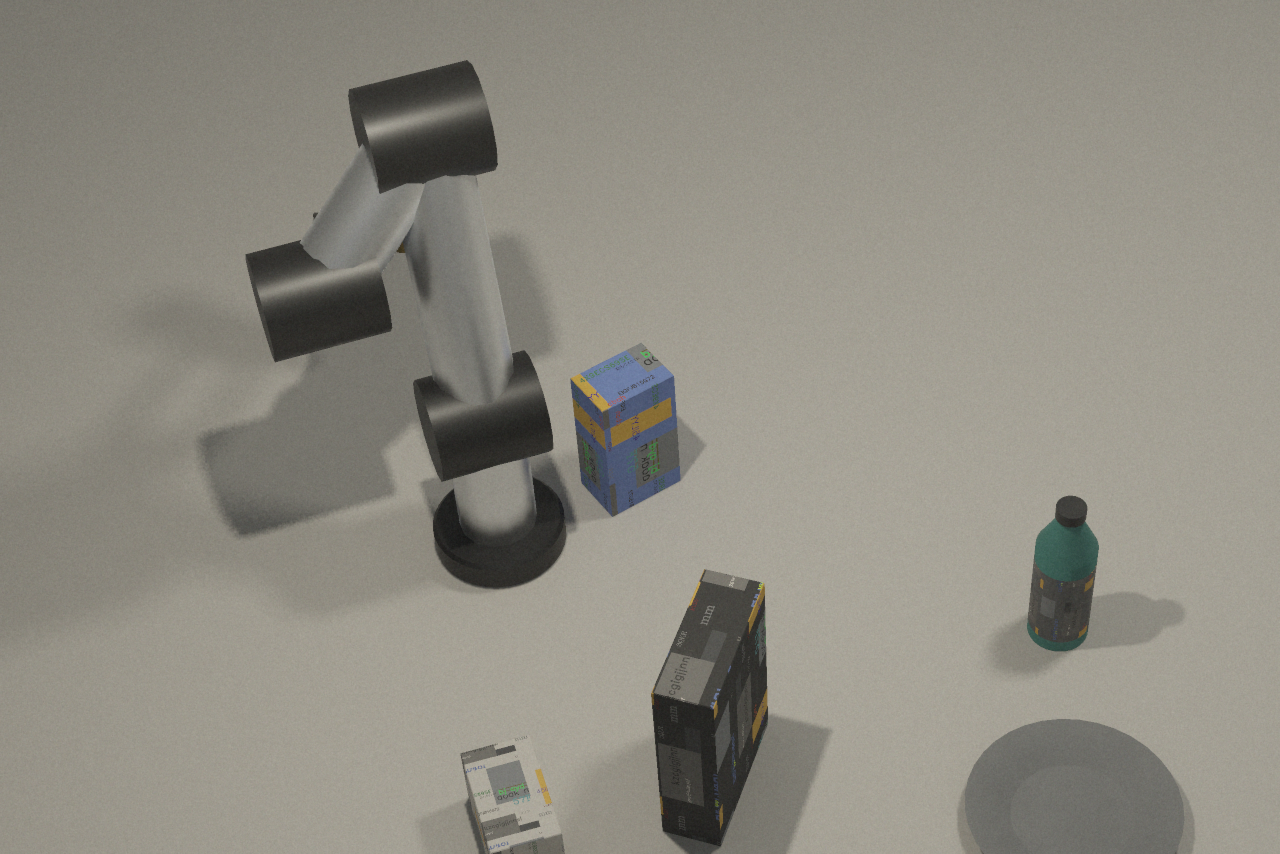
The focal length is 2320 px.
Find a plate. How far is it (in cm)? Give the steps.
Location: (1072, 793)
Endpoints: (966, 786), (1177, 786)
Size in the image = 1177 − 966 = 211 px
Physical size ≈ 19.9 cm
Depth = focal length × physical size / size in the image = 2320 × 19.9 / 211 = 218.8 cm
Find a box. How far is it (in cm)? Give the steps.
Location: (626, 429)
Endpoints: (576, 435), (676, 424)
Size in the image = √((676 − 576)² + (435 − 424)²) = 101 px
Physical size ≈ 10.7 cm
Depth = focal length × physical size / size in the image = 2320 × 10.7 / 101 = 245.8 cm
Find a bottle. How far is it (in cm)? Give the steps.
Location: (1063, 578)
Endpoints: (1033, 570), (1094, 577)
Size in the image = √((1094 − 1033)² + (577 − 570)²) = 61 px
Physical size ≈ 5.9 cm
Depth = focal length × physical size / size in the image = 2320 × 5.9 / 61 = 224.4 cm
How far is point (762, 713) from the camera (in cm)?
226.3
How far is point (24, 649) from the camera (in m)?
2.42
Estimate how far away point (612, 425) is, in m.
2.41
